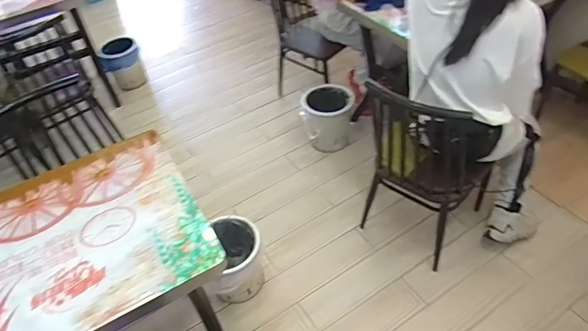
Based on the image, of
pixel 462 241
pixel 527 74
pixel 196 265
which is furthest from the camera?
pixel 462 241

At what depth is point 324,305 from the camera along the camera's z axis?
5.956 feet

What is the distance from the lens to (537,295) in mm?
1730

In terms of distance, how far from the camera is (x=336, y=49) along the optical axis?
2.393 metres

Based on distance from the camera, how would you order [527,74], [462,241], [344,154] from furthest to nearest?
[344,154] → [462,241] → [527,74]

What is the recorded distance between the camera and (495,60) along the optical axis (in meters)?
1.357

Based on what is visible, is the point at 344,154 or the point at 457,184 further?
the point at 344,154

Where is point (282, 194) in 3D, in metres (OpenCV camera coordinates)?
(-0.060, 0.156, 2.315)

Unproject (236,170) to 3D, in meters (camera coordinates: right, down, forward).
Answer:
(-0.321, 0.026, 2.411)

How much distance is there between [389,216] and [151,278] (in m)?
1.167

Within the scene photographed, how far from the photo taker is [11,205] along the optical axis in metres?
1.248

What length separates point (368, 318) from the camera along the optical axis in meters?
1.724

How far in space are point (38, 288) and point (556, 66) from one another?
2.461 metres

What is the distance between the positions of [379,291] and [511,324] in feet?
1.786

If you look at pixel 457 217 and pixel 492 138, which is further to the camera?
pixel 457 217

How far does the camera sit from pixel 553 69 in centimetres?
234.4

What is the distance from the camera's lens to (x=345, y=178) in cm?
225.3

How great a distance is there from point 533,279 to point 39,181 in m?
1.844

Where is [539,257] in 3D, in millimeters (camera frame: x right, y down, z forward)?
(1022, 385, 1811)

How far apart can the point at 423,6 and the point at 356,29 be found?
0.846 m

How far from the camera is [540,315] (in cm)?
172.2

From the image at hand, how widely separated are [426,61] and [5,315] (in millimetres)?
1361

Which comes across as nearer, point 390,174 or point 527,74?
point 527,74
